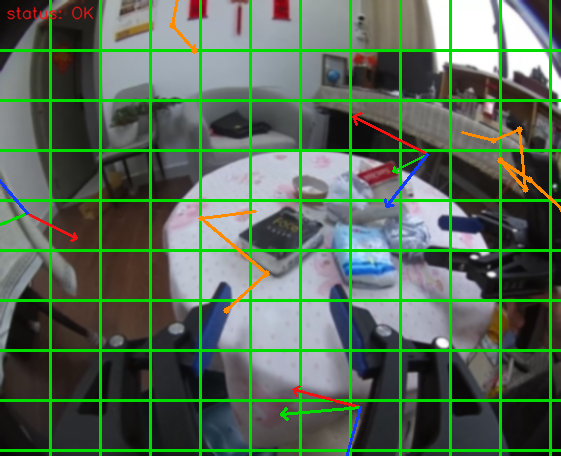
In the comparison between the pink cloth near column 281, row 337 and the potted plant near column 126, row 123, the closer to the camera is the pink cloth.
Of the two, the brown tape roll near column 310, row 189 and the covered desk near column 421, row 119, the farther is the covered desk.
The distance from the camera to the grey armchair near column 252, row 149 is 105 centimeters.
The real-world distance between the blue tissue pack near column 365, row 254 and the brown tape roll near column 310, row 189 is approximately 14 centimeters.
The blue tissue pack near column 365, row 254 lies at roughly 19 centimeters from the camera.
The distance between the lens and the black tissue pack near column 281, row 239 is 20 centimeters.
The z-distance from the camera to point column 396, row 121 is 89 centimeters.
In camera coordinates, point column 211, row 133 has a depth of 125 centimeters.
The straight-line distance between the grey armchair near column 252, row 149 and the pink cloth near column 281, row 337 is 104 centimeters.
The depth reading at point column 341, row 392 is 11 centimeters.
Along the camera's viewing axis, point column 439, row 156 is 91 centimeters out.
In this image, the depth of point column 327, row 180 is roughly 35 centimeters.
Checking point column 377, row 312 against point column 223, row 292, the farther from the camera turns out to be point column 377, row 312.
